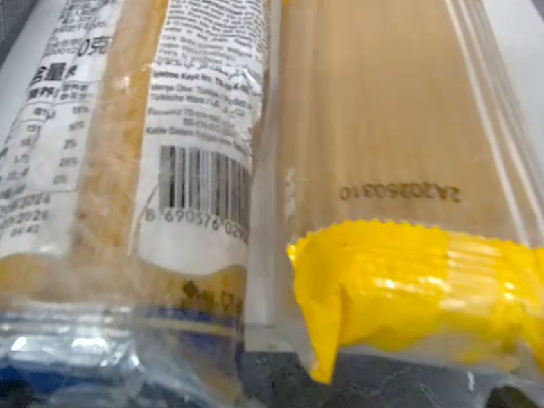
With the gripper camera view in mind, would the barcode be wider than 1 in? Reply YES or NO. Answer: NO.
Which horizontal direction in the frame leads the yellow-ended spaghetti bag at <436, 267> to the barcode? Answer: left
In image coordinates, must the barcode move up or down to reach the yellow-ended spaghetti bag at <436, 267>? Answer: down
